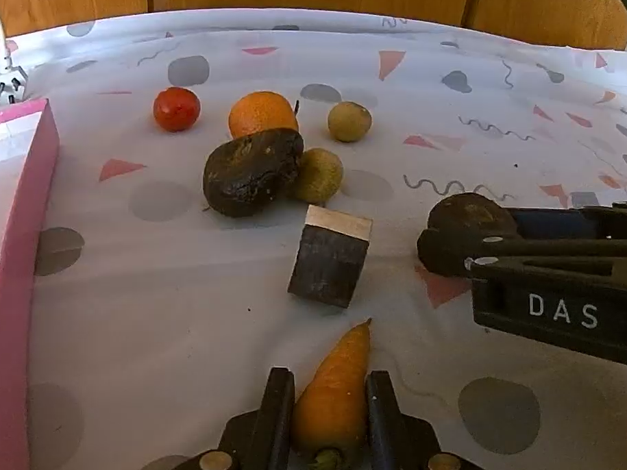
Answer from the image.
Input: When the tomato at (177,108) is pulled away from the orange carrot, which side of the tomato at (177,108) goes last, right or left?
Output: Right
Input: To have a horizontal scan of the image reach the cut dark chunk only after the tomato at (177,108), should it begin at the right or left edge?
Output: Left
